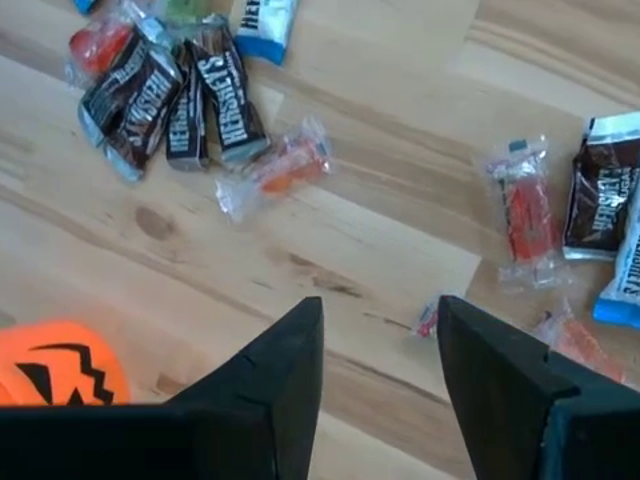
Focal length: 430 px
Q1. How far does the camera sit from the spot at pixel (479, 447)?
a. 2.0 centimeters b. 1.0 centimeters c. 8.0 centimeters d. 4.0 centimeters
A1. c

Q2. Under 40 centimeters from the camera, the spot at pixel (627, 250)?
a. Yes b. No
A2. a

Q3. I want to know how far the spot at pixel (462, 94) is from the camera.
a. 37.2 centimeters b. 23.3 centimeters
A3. b

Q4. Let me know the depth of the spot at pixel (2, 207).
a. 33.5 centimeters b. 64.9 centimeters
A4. a

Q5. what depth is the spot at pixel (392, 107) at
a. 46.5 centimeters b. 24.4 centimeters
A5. b

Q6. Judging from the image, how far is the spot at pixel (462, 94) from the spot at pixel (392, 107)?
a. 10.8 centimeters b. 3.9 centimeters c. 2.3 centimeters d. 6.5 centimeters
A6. b

